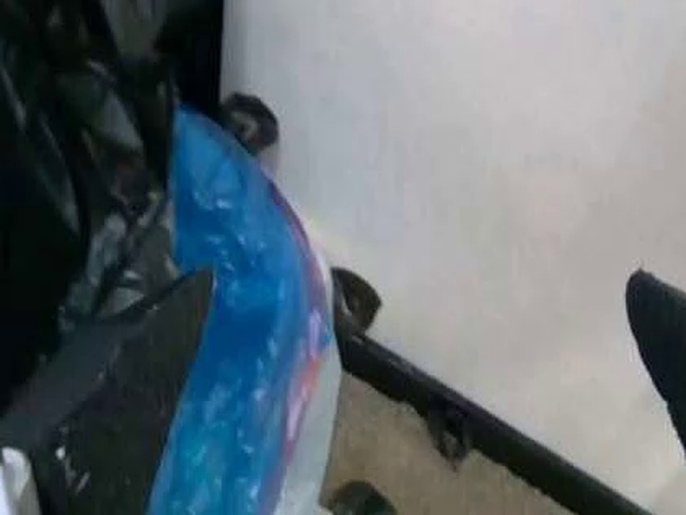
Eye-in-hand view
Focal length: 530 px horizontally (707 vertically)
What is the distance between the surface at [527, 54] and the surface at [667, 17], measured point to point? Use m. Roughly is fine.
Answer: about 0.09 m
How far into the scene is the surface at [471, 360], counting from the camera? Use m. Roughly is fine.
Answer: about 0.54 m
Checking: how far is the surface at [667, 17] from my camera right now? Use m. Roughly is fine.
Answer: about 0.33 m
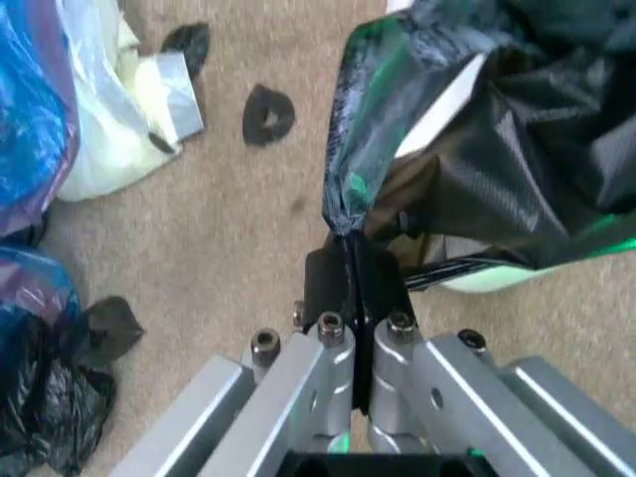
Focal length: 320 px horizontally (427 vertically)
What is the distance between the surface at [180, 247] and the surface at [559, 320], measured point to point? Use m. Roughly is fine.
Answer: about 0.40 m
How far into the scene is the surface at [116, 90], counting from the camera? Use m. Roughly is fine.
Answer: about 0.30 m
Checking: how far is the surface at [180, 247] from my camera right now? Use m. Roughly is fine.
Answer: about 0.34 m
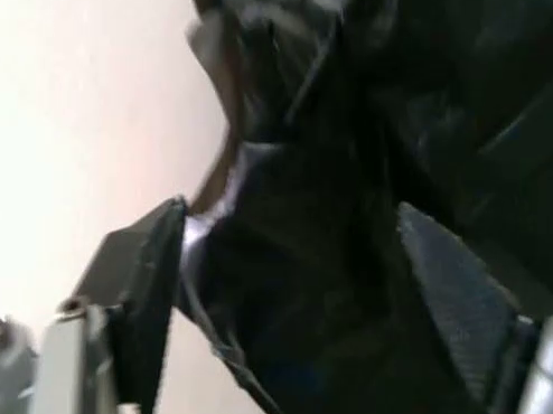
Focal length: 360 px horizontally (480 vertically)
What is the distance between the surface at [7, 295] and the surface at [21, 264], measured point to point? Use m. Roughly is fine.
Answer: about 0.08 m
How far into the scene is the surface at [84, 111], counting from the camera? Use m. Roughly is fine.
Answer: about 0.32 m
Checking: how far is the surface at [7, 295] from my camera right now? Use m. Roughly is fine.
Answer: about 0.49 m
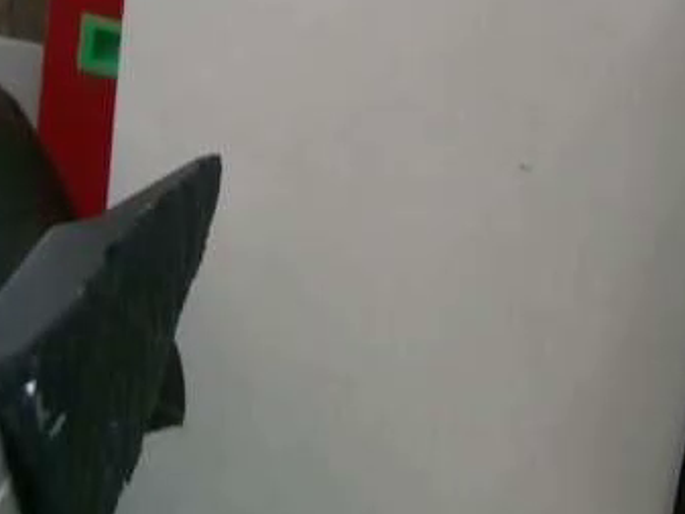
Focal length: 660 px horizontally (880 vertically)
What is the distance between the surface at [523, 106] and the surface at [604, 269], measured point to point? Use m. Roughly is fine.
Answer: about 0.09 m
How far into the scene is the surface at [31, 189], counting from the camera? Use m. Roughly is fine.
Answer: about 0.45 m
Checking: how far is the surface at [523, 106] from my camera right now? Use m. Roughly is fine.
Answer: about 0.38 m
